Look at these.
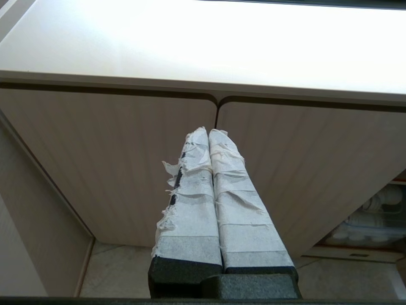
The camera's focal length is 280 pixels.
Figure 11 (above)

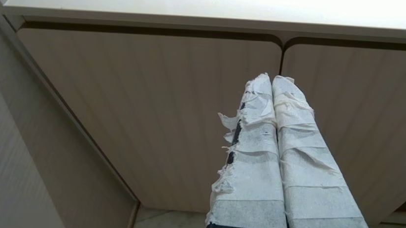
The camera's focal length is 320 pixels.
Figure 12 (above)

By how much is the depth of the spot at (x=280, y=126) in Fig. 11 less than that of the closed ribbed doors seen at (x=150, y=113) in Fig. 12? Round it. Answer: 0.16 meters
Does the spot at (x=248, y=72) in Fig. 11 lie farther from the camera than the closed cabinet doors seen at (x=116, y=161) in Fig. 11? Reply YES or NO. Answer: NO
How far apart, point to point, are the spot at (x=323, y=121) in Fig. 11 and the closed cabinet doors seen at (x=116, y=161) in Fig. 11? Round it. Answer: 0.45 meters
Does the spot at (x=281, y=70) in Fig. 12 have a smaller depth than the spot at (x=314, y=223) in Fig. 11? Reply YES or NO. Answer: YES
